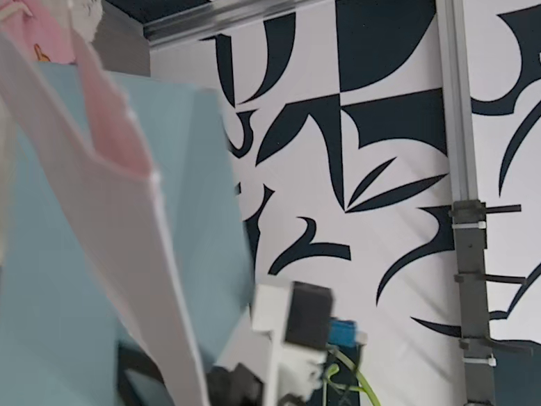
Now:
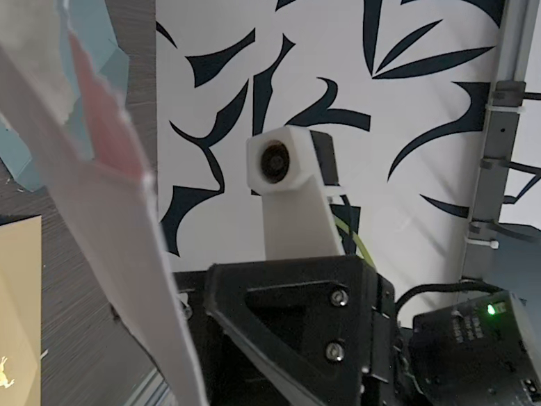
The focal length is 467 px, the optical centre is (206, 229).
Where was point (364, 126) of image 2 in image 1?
[345, 256]
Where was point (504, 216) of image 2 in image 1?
[496, 332]
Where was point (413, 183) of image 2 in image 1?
[402, 306]
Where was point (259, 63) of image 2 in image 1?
[246, 210]
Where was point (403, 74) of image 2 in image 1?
[372, 206]
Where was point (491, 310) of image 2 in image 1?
moved
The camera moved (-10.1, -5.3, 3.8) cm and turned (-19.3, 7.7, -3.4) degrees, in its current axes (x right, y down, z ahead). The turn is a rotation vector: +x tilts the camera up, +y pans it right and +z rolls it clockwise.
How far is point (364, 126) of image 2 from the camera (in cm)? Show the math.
In image 1: (345, 256)
Lens distortion: small, but non-square pixels can throw off triangulation
Estimated depth ≈ 63.8 cm
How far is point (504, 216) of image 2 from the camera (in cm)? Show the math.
In image 1: (496, 332)
Lens distortion: small, but non-square pixels can throw off triangulation
Estimated depth ≈ 60.9 cm
